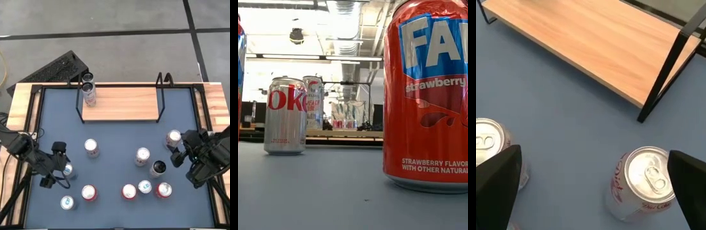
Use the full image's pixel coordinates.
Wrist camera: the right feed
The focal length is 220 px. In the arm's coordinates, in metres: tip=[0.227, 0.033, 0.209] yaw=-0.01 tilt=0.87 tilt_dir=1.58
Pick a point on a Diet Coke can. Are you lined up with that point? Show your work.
Diet Coke can: at (643, 182)
Where the gripper would land, going straight down: (588, 213)
Offset right in the image ≈ 0.049 m
Offset up in the image ≈ 0.014 m
Image right, in the arm's axes = (cos(yaw), sin(yaw)) = (cos(-0.01), sin(-0.01)) = (1.000, -0.010)
Image up, in the arm's axes = (-sin(yaw), cos(yaw)) = (0.010, 1.000)
Move = offset right × image right + offset up × image up = 0.049 × (1.000, -0.010) + 0.014 × (0.010, 1.000) = (0.049, 0.014) m
New position = tip + move = (0.227, 0.033) + (0.049, 0.014) = (0.276, 0.047) m
Distance to move = √(0.049² + 0.014²) = 0.051 m
Lined up (within 0.02 m)? 0.051 ≥ 0.02, so no
